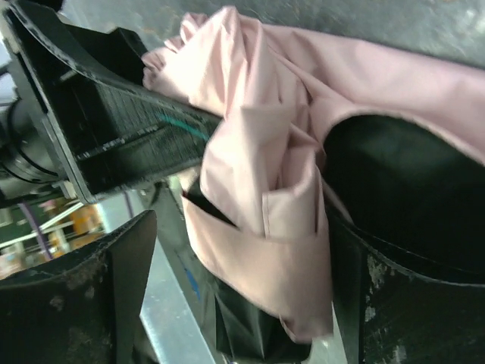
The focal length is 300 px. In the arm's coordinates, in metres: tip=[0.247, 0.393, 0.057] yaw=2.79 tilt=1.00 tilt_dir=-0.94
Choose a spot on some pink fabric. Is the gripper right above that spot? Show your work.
Pink fabric: pixel (282, 83)
Spot straight below the gripper: (237, 218)
Error right in the image ≈ 0.012 m
Error up in the image ≈ 0.064 m
Image right, in the arm's axes = (cos(yaw), sin(yaw)) = (cos(2.79), sin(2.79)) = (-0.939, 0.344)
Image up, in the arm's axes = (-sin(yaw), cos(yaw)) = (-0.344, -0.939)
Move = error right · image right + error up · image up = 0.012 · (-0.939, 0.344) + 0.064 · (-0.344, -0.939) = (-0.033, -0.056) m
Target = tip + move = (0.247, 0.393) + (-0.033, -0.056) = (0.214, 0.337) m
Length of the move = √((-0.033)² + (-0.056)²) = 0.065 m
Lined up (within 0.02 m)? 0.065 ≥ 0.02, so no
